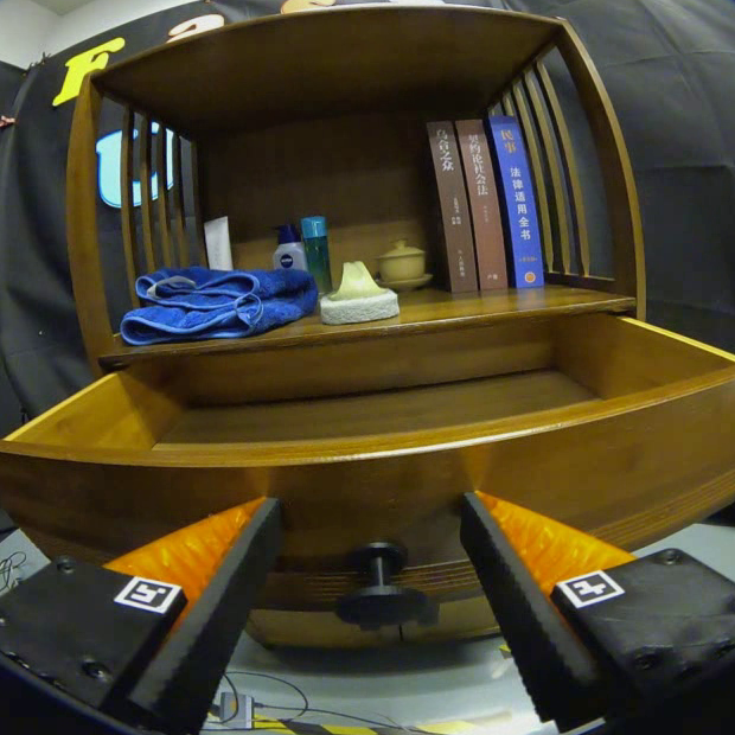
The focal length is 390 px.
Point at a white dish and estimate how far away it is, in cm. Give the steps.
Pixel: (358, 299)
Edge pixels: (325, 295), (388, 288)
Span in pixels = √((388 − 325)² + (295 − 288)²) = 63 px
Actual span ≈ 6.1 cm
Distance = focal length × actual span ÷ span in pixels = 390 × 6.1 ÷ 63 = 37.8 cm
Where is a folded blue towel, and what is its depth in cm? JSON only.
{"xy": [216, 304], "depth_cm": 36.1}
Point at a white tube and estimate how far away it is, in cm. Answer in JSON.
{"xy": [218, 242], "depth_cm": 56.1}
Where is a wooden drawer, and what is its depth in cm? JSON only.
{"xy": [433, 460], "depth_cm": 13.4}
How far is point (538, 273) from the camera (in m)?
0.463
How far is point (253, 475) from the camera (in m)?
0.134
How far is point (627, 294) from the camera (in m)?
0.315
